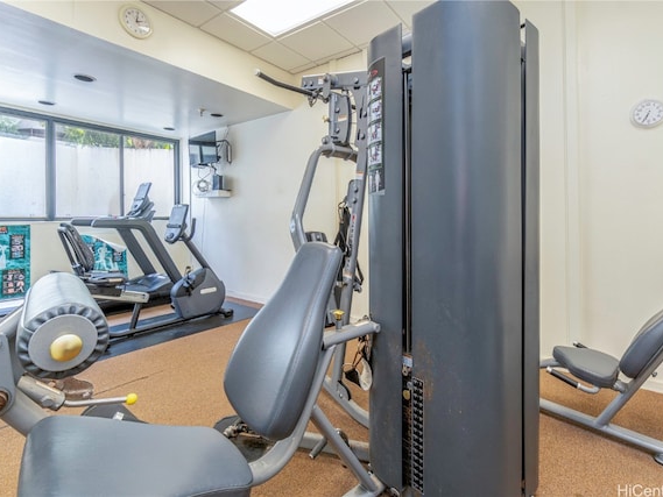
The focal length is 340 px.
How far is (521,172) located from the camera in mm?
1111

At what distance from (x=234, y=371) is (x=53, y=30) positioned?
9.95 feet

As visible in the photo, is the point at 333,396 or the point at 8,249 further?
the point at 8,249

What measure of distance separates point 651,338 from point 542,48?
213 cm

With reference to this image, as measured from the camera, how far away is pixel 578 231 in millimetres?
2387

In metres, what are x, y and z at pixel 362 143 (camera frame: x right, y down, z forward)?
(0.16, -0.53, 1.74)

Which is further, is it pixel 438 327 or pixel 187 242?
pixel 187 242

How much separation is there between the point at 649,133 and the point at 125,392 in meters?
3.80

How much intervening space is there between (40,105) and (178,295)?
9.68ft

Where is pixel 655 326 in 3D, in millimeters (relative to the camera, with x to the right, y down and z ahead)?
(1405, 338, 1449)

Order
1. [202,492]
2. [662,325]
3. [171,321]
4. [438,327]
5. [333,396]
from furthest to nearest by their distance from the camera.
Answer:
[171,321], [333,396], [662,325], [438,327], [202,492]

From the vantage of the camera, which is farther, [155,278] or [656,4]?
[155,278]

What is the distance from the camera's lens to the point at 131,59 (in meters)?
2.94

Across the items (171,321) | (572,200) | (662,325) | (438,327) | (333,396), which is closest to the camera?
(438,327)

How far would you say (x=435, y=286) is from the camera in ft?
3.63

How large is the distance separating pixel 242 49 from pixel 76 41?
1437 millimetres

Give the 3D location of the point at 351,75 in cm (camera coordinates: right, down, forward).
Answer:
(11, -96, 189)

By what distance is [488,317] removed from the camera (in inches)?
40.9

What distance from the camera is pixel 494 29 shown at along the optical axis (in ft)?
3.30

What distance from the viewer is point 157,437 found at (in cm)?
89

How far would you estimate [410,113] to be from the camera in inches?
48.1

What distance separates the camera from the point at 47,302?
0.77 m

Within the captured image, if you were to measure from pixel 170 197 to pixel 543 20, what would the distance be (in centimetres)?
544
